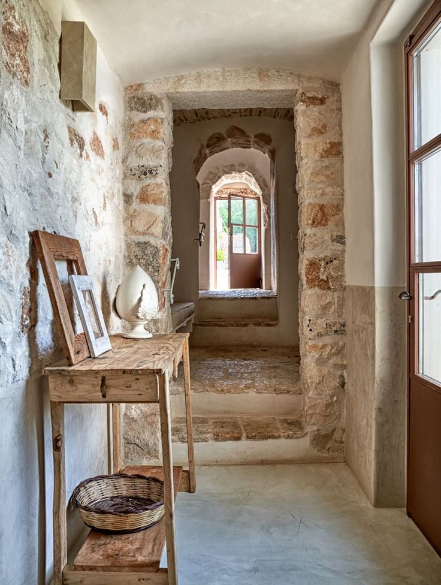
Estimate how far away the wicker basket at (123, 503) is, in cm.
171.8
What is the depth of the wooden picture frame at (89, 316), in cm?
159.2
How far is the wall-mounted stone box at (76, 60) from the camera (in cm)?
166.5
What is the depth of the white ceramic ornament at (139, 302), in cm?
195.6
